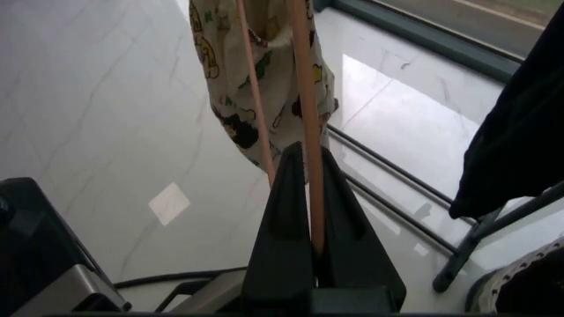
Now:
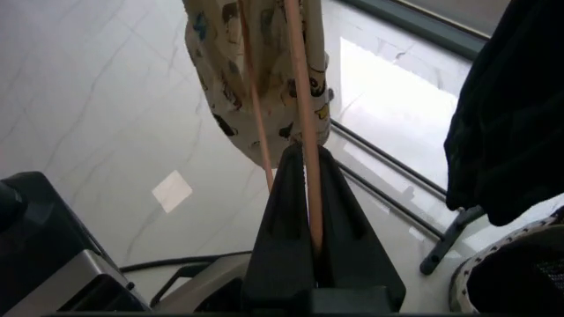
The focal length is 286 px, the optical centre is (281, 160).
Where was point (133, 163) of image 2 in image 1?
[131, 173]
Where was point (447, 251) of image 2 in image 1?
[461, 267]
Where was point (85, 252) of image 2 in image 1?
[76, 267]
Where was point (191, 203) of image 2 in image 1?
[191, 215]
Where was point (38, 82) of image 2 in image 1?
[36, 90]
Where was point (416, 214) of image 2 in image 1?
[426, 227]
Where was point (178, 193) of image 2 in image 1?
[175, 205]
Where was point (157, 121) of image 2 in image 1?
[157, 130]
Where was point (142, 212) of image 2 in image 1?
[139, 224]
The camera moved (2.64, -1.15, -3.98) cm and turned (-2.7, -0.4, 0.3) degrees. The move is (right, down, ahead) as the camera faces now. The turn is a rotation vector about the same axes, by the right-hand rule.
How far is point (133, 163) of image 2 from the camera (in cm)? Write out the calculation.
In image 1: (131, 173)
Lens distortion: small
Without the rotation = (131, 173) rotated by (2.7, 0.4, -0.3) degrees = (134, 160)
Shift in y = 160 - 163 = -3 px, too small to triangulate
Estimated depth ≈ 127.4 cm
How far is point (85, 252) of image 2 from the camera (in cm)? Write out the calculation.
In image 1: (76, 267)
Lens distortion: small
Without the rotation = (76, 267) rotated by (2.7, 0.4, -0.3) degrees = (83, 252)
Shift in x = 83 - 85 = -2 px, too small to triangulate
Estimated depth ≈ 39.0 cm
